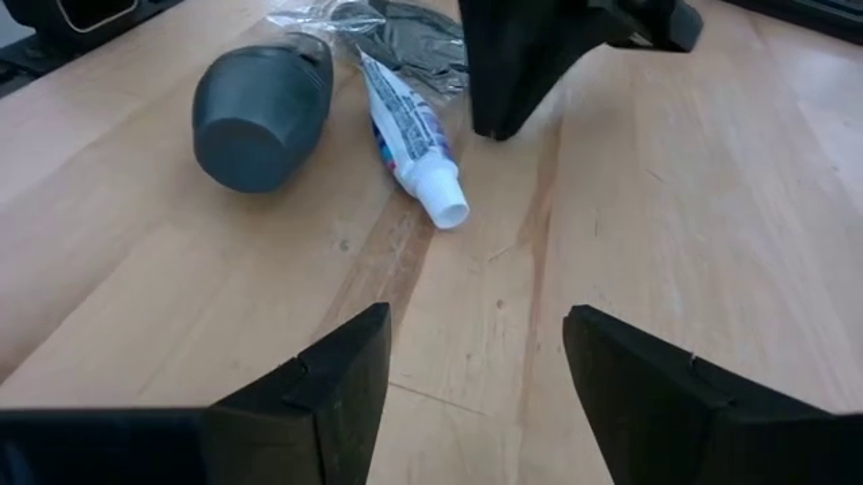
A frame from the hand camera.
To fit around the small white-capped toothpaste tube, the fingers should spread 3 centimetres.
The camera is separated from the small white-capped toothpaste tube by 18 centimetres.
